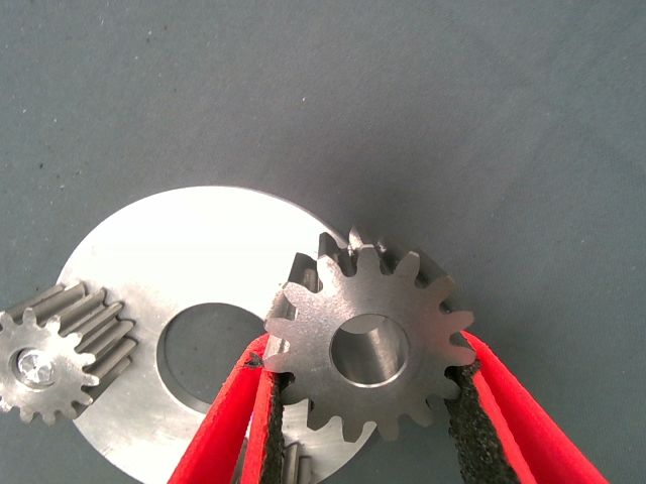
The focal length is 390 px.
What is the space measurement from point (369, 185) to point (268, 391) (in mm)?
93

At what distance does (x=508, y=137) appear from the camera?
0.147m

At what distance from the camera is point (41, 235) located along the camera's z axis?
150 mm

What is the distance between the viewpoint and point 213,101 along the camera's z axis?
0.460ft

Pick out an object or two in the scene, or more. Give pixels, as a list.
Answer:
- smaller gear (367, 348)

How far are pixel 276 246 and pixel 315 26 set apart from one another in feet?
0.264

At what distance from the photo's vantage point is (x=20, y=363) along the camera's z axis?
127 millimetres

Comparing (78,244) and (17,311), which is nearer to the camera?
(17,311)

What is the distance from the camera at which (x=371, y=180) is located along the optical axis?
14.8cm

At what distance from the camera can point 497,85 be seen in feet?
0.469

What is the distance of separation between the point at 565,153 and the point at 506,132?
2.6 centimetres

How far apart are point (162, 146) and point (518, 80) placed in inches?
5.30

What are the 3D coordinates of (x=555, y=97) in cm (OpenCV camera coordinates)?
(8.5, -5.3, 14.5)

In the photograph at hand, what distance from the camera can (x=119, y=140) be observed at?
14.2 cm

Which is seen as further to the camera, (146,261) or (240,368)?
(146,261)

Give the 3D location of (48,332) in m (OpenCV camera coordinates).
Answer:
(-0.089, 0.031, 0.122)

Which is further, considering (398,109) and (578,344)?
(578,344)

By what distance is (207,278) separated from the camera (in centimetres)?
14.7
